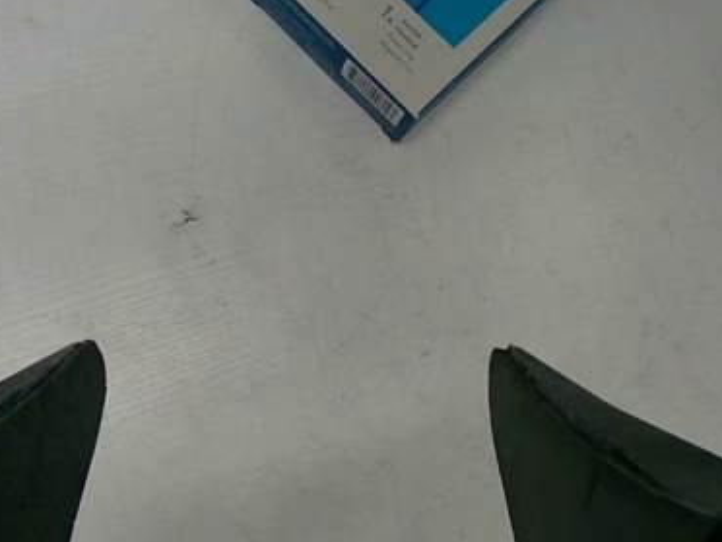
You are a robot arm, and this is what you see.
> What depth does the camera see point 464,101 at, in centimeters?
Roughly 40.4 cm.
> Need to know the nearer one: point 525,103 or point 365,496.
Point 365,496.
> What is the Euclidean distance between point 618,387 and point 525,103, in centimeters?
Roughly 15.5 cm.
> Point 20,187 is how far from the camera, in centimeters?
Roughly 34.8 cm.
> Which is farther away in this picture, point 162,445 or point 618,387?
Point 618,387.
